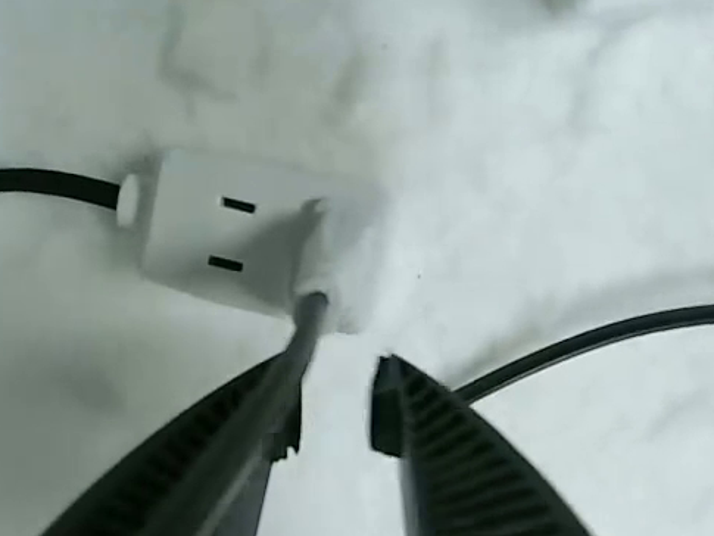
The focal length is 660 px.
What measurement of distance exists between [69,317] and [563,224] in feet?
0.372

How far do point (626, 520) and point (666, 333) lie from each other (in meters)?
0.047

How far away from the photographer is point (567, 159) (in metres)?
0.145

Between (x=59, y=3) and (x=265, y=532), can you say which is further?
(x=265, y=532)

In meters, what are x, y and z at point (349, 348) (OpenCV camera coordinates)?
(-0.002, 0.019, 0.153)

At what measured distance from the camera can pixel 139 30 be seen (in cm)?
14.0

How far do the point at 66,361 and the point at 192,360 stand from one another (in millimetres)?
29

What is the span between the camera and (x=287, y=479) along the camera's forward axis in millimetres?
158

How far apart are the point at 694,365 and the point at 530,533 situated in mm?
88

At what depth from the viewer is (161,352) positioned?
0.502 feet

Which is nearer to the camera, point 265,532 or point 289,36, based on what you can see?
point 289,36

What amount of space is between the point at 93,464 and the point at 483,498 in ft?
0.344

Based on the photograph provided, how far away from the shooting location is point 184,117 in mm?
144

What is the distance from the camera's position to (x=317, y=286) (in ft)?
0.424

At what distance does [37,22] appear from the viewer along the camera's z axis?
140mm

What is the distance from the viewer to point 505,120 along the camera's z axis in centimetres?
14.4

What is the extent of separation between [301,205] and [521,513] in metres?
0.080

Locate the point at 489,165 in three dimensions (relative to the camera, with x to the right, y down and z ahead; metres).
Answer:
(0.029, -0.022, 0.146)

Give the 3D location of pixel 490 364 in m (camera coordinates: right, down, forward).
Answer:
(0.031, 0.022, 0.154)

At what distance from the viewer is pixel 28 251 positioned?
149 millimetres
